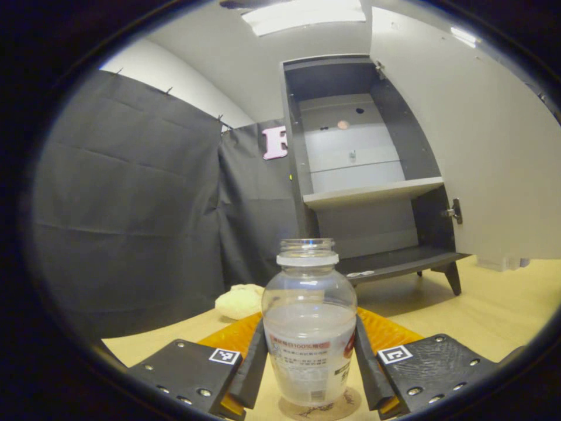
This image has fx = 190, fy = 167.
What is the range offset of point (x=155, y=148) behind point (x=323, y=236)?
221 mm
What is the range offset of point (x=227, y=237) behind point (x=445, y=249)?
806 mm
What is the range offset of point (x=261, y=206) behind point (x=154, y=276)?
414 mm
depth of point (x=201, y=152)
1211 mm
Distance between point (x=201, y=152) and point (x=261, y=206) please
649 mm
